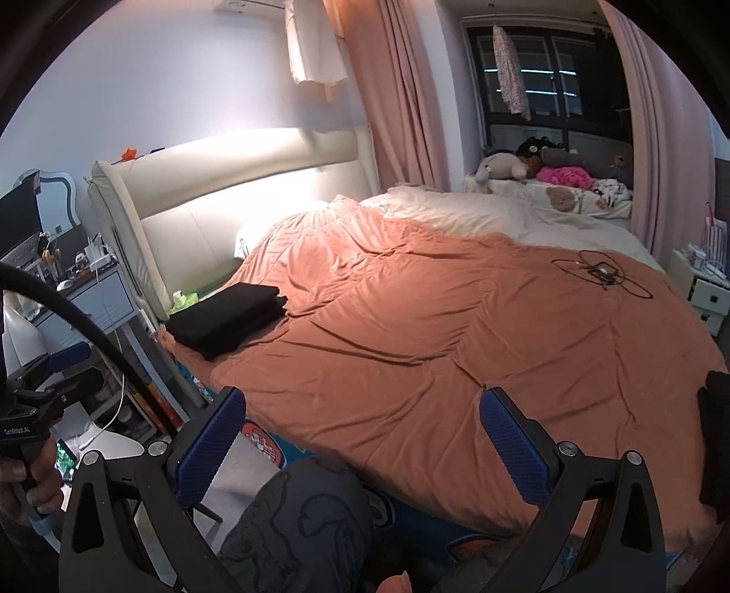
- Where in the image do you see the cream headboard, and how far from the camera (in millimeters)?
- (228,174), 1023 mm
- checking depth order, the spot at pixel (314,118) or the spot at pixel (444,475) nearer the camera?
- The spot at pixel (444,475) is in front.
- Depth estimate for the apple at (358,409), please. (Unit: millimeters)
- There isn't an apple in this view.
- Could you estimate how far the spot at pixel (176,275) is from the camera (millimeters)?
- About 897 mm.
